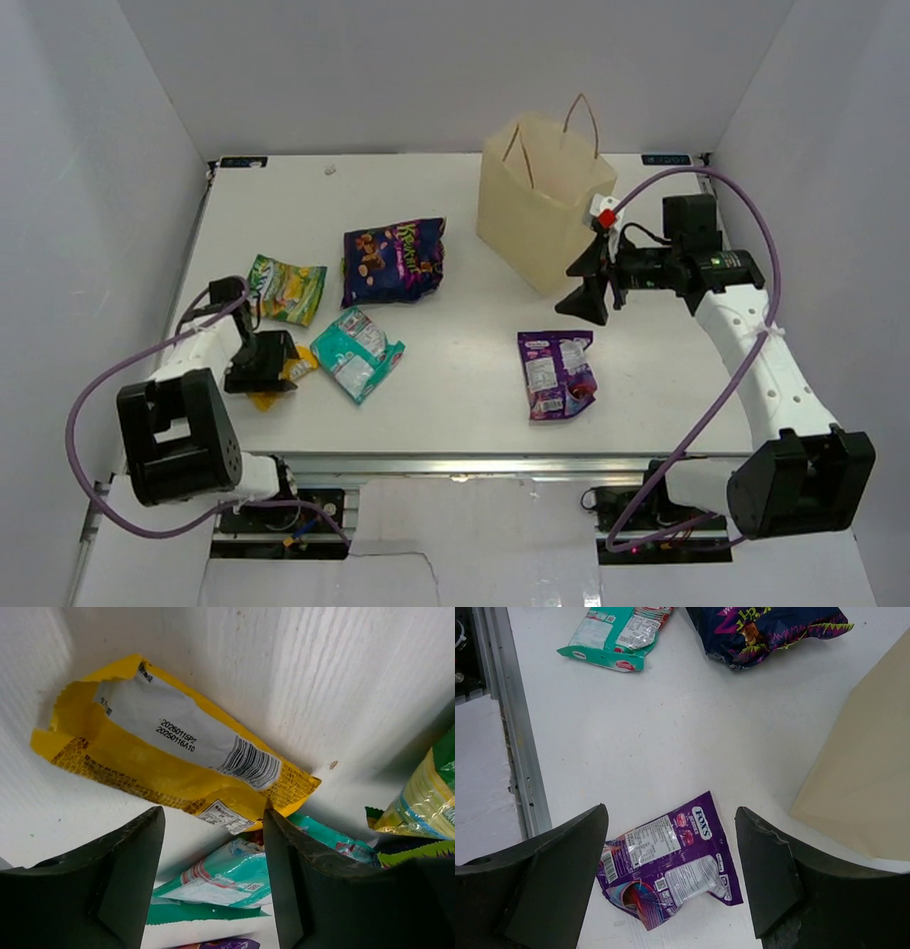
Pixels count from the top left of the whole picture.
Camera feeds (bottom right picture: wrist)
Query: In this picture, the small purple packet at 668,870 is left of the gripper or right?
Result: left
Query: Left or right of the claw is the metal rail at 519,749?
Result: left
Query: Distance the end effector must still advance to draw even with the large purple packet at 768,628?
Result: 11.7 inches
Query: Side of the large purple packet at 768,628 with respect to the end effector: left or right?
Result: right
Query: How far must the jaws travel forward to reach the level of the small purple packet at 668,870?
Result: 1.6 inches
Query: Still short of the metal rail at 519,749 after the jaws advance 5 inches straight ahead?
Result: yes
